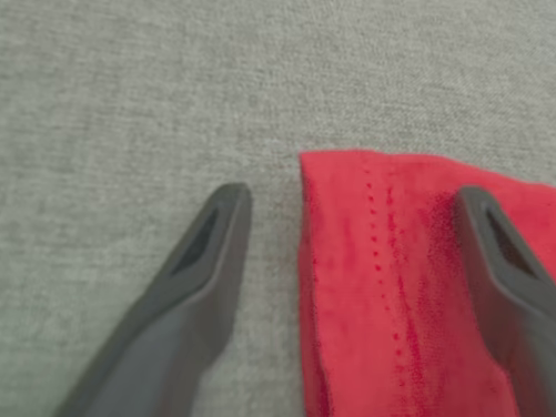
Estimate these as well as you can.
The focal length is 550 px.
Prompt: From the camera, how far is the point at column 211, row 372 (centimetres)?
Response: It's about 9 centimetres away.

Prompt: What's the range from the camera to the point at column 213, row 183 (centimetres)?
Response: Close to 11 centimetres.

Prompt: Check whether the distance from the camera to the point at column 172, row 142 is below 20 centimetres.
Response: yes

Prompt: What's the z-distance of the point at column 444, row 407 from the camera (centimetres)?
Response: 9 centimetres from the camera.

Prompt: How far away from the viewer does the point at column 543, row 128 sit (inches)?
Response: Roughly 6 inches.

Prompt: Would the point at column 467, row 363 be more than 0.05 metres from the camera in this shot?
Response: yes

